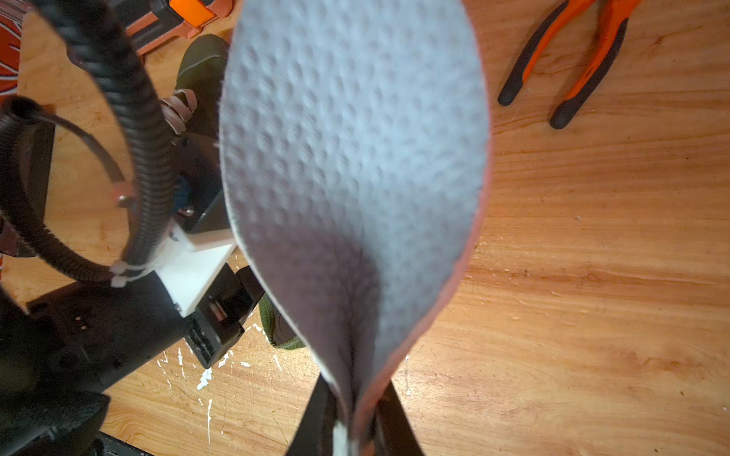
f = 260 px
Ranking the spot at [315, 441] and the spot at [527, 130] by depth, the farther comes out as the spot at [527, 130].
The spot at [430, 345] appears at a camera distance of 25.0 cm.
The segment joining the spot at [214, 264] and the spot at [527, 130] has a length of 26.0 cm.
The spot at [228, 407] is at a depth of 31.7 cm.
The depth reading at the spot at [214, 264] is 13.5 cm.
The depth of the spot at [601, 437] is 21.1 cm.
